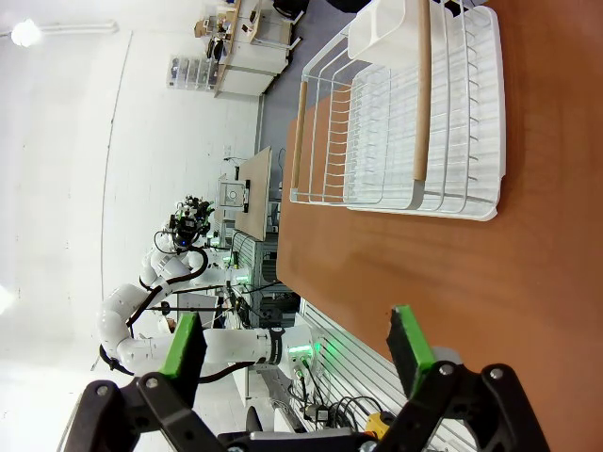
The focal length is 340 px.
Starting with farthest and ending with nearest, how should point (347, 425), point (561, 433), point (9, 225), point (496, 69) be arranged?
point (9, 225) → point (347, 425) → point (496, 69) → point (561, 433)

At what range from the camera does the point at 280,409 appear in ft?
4.327

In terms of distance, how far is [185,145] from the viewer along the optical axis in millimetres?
5391

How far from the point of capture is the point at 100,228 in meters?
4.915

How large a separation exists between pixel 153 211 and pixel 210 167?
48.62 inches

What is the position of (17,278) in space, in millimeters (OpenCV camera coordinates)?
(-4822, 785, 4278)

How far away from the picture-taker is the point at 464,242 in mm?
447

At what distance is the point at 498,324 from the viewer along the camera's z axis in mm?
374

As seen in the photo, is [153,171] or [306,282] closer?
[306,282]

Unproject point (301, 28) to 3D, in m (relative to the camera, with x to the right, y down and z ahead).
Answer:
(-0.002, -2.989, 4.393)

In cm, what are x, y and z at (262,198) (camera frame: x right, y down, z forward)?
(-25.9, -22.0, 220.4)

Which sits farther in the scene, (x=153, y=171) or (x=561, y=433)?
(x=153, y=171)

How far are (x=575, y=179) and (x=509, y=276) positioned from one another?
5.80 inches

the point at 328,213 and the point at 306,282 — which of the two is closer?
the point at 328,213

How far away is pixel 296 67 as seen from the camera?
449.2 cm

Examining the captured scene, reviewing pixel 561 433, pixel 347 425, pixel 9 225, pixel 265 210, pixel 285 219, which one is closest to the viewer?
pixel 561 433

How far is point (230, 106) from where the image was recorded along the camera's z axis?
5618 mm

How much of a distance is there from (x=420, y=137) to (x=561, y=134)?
177 mm

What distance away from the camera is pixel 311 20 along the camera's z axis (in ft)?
13.184

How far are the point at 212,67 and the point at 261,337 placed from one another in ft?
18.101

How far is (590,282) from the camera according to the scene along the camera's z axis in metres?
0.260

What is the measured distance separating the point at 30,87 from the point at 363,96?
6.151 meters

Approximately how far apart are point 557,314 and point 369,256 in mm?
415
